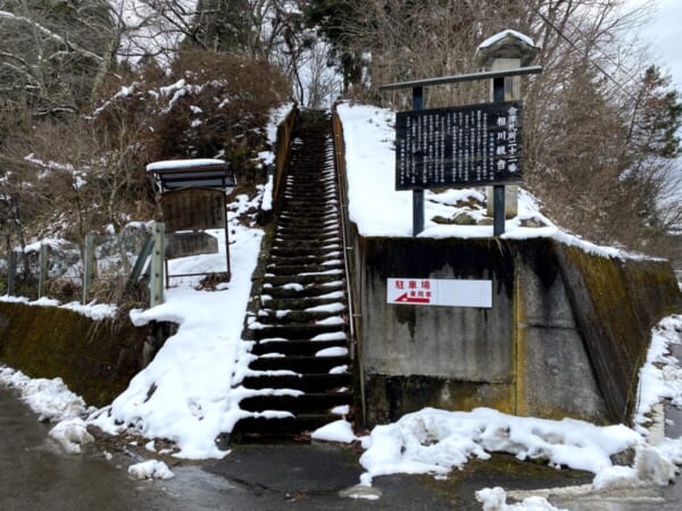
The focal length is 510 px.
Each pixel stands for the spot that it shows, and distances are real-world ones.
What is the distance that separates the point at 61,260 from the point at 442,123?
8255 mm

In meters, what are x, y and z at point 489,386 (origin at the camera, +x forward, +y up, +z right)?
(5.24, -1.36, 1.54)

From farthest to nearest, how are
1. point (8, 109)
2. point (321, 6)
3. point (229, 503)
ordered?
point (321, 6) > point (8, 109) > point (229, 503)

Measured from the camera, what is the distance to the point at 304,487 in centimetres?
428

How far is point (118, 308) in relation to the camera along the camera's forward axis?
7750 millimetres

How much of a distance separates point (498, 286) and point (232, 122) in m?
10.6

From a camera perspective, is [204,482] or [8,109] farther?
[8,109]

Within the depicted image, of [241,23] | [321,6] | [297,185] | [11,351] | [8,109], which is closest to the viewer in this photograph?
[11,351]

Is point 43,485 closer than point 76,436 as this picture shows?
Yes

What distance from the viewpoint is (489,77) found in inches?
220

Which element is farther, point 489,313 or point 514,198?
point 514,198

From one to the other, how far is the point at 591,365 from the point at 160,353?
17.0 ft

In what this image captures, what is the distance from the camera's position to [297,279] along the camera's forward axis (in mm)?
8141

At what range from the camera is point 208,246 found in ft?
27.0

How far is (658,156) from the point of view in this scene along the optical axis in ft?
61.7

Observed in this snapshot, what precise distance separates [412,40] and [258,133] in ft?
19.7

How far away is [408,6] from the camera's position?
17.2 meters

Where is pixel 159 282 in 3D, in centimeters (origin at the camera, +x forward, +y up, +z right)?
(739, -39, -265)

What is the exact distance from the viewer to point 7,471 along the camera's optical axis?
4.70 meters

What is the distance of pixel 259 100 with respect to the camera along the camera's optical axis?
14523 millimetres

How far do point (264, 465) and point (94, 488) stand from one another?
1447mm

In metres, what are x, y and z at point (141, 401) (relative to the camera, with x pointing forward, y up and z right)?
(6.11, -1.76, -2.41)

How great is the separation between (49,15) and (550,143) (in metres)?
20.7
